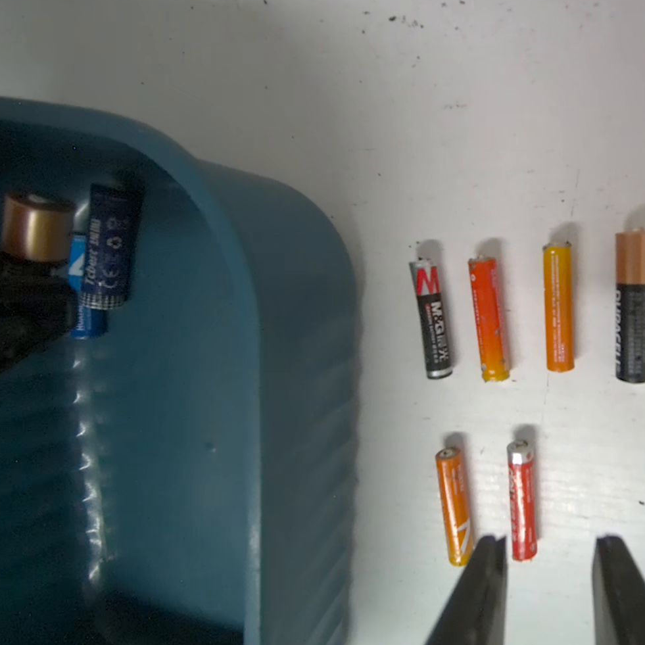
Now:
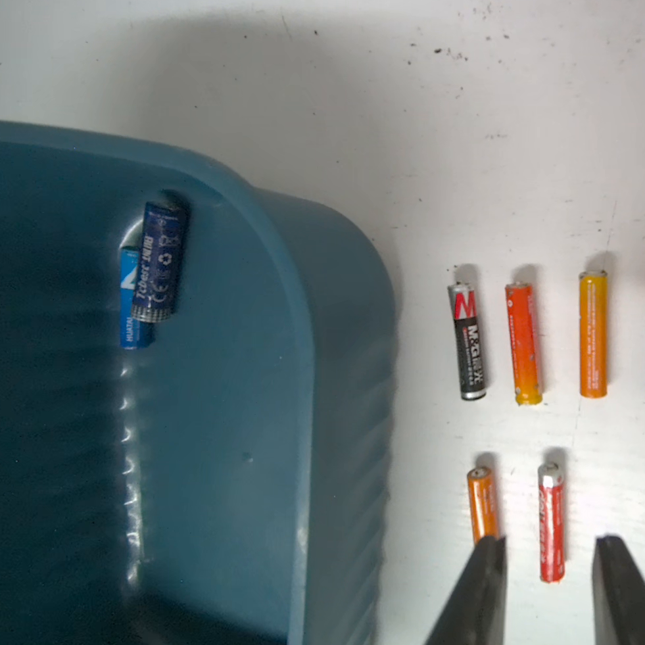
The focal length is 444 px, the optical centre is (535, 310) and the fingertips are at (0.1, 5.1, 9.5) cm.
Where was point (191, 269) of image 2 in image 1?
[144, 254]
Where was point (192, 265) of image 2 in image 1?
[145, 249]
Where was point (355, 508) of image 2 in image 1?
[318, 492]
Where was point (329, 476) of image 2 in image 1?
[284, 457]
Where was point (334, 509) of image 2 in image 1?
[292, 492]
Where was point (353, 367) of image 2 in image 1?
[308, 345]
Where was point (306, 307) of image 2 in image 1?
[249, 278]
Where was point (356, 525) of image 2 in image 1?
[320, 510]
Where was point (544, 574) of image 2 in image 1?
[516, 553]
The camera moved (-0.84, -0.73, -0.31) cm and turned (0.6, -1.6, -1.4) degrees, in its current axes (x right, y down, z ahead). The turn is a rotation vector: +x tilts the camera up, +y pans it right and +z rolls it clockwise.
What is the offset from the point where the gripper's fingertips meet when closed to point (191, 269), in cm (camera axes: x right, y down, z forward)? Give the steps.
In image 1: (144, 254)
Lens distortion: small
With the camera's turn undone = (144, 254) rotated by (-0.6, 1.6, 1.4) degrees = (167, 251)
Disparity in x = 167 - 191 = -24 px
Pixels from centre = 167 - 535 = -368 px
Depth = (focal length * move right - pixels from centre * move ahead) / disparity = (444 * (-0.84) - (-368) * (-0.31)) / (-24) = (-372.96 - 114.08) / (-24) = -487.04 / (-24) = 20.3 cm
Right of the camera ≈ -15.8 cm
Down from the camera ≈ -1.7 cm
From the fingertips = (right, down, depth) - fingertips = (-15.8, -1.7, 20.3) - (0.1, 5.1, 9.5) = (-15.9, -6.8, 10.8) cm
Between the fingers? no
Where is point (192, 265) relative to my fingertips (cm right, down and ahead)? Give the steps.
In image 1: (145, 249)
Lens distortion: small
With the camera's turn undone = (145, 249) rotated by (-0.6, 1.6, 1.4) degrees = (168, 246)
Disparity in x = 168 - 192 = -24 px
Pixels from centre = 168 - 535 = -367 px
Depth = (focal length * move right - pixels from centre * move ahead) / disparity = (444 * (-0.84) - (-367) * (-0.31)) / (-24) = (-372.96 - 113.77) / (-24) = -486.73 / (-24) = 20.3 cm
Right of the camera ≈ -15.8 cm
Down from the camera ≈ -1.9 cm
From the fingertips = (right, down, depth) - fingertips = (-15.8, -1.9, 20.3) - (0.1, 5.1, 9.5) = (-15.9, -7.0, 10.8) cm
Between the fingers? no
